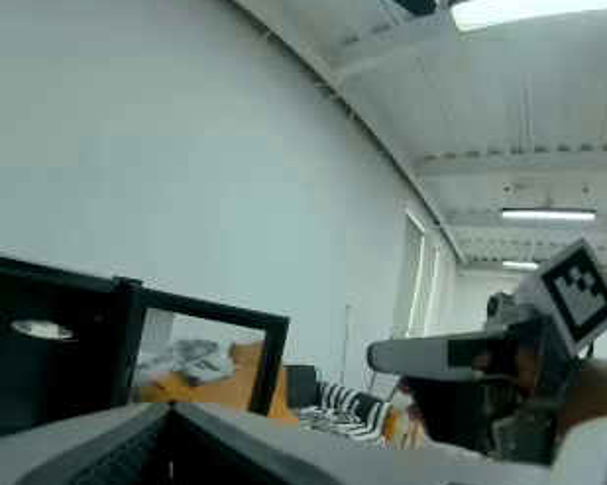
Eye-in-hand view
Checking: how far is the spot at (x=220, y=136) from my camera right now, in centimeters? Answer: 146.7 cm
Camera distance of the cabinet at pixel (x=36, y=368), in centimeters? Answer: 56.8 cm
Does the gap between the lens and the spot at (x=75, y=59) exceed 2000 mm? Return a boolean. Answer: false
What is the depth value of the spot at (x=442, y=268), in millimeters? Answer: 5679 mm
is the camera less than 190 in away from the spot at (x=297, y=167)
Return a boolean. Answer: true
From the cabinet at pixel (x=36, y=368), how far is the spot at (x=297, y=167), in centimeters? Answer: 182.6 cm
